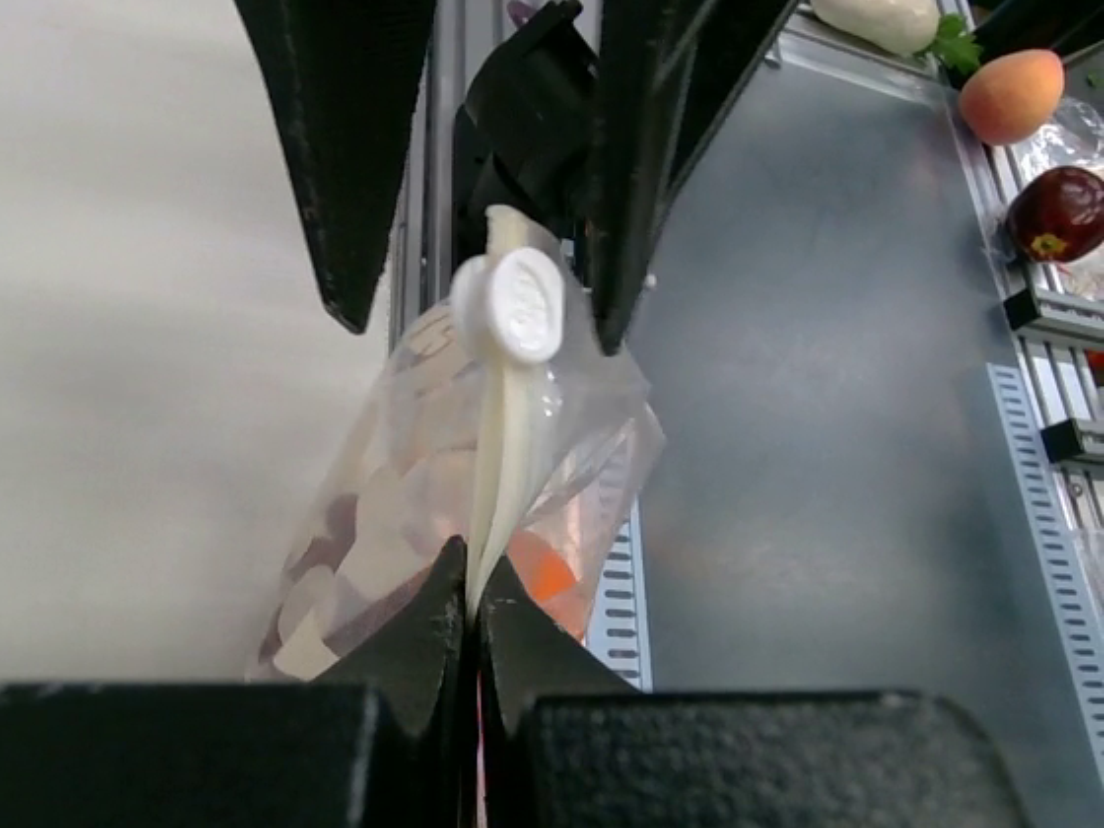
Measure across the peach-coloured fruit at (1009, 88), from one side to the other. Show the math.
Physical size ≈ 7.6 cm
Edge pixels: (987, 61), (1040, 125)
Size in pixels = √((1040 - 987)² + (125 - 61)²) = 83 px
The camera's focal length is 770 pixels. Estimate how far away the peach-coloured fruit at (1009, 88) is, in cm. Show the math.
Depth = focal length × physical size / size in pixels = 770 × 7.6 / 83 = 70.5 cm
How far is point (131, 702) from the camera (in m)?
0.034
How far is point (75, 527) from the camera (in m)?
0.363
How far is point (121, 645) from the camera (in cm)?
35.2
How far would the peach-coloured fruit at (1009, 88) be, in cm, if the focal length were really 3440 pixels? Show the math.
Depth = focal length × physical size / size in pixels = 3440 × 7.6 / 83 = 315.0 cm
